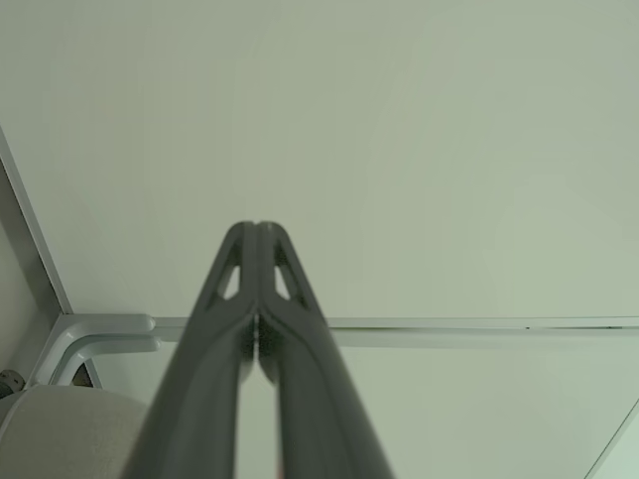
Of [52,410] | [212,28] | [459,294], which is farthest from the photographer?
[459,294]

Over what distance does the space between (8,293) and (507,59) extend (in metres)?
0.856

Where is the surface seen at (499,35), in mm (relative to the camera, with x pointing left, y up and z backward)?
(-217, 250, -613)

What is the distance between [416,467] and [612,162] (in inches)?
32.82

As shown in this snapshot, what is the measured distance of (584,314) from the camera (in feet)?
2.985

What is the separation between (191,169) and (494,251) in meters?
0.497

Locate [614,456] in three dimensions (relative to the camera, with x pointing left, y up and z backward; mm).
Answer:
(-649, -481, -1198)

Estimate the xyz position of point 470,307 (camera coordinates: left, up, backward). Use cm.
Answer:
(-26.0, -11.7, -90.9)

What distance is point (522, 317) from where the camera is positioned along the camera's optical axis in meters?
0.913

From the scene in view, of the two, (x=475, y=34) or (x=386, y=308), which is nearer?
(x=475, y=34)

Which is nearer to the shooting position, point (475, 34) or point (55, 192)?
point (475, 34)

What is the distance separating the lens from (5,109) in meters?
0.618

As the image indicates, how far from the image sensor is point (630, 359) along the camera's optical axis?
984 mm

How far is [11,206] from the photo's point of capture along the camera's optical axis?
0.789 meters

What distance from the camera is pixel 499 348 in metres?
0.961

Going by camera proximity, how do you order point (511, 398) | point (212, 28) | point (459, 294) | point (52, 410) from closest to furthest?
point (212, 28) < point (52, 410) < point (459, 294) < point (511, 398)

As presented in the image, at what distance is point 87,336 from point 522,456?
3.228 ft

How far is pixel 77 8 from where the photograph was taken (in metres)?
0.549

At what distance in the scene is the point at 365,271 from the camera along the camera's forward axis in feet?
2.779

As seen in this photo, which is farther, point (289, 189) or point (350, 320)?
point (350, 320)

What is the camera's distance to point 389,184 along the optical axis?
0.742 meters

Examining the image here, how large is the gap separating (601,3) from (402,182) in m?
0.315

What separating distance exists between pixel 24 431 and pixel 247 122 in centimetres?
53.8
